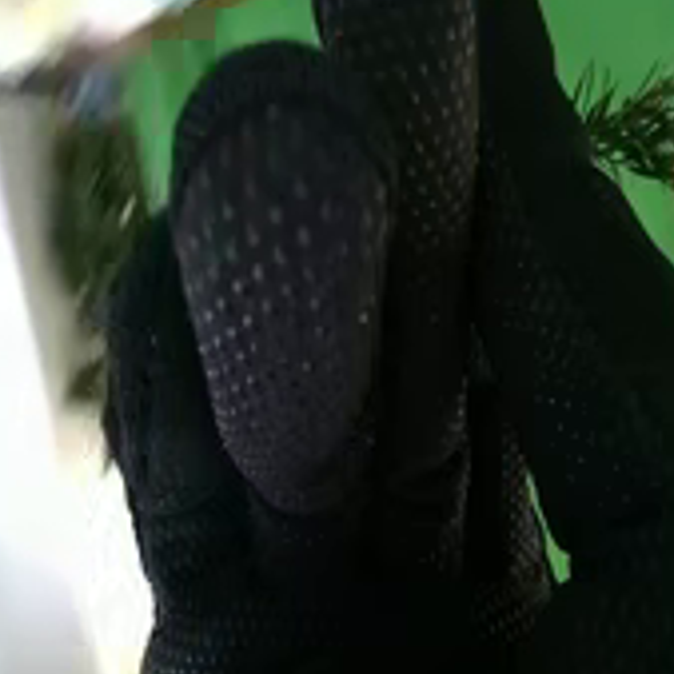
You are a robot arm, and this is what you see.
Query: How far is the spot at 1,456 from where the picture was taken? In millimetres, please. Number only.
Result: 2729
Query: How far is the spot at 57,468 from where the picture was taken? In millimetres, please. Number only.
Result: 2720
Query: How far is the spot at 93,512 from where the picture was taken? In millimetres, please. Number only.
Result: 2921
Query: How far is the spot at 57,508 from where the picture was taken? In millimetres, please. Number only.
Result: 2735
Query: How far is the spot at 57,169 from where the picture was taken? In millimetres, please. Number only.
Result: 2796
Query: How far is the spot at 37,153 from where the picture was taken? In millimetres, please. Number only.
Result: 2764
